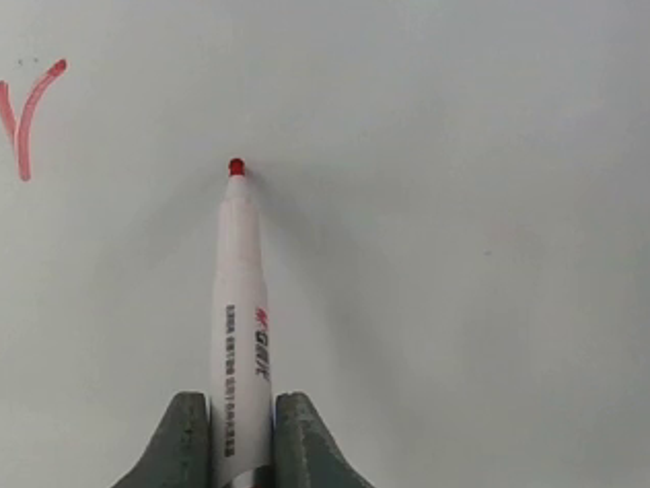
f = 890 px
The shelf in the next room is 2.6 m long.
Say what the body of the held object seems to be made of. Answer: White plastic
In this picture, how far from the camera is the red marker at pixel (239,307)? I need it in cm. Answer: 14.7
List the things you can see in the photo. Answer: A marker, two dark gripper fingers and a pale surface with red strokes on it are in view.
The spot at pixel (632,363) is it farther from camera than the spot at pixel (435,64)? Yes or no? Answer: yes
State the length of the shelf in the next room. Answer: The shelf in the next room is 2.6 m long.
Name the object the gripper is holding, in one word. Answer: Marker
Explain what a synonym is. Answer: A synonym is a word that means the same, or nearly the same, as another word.
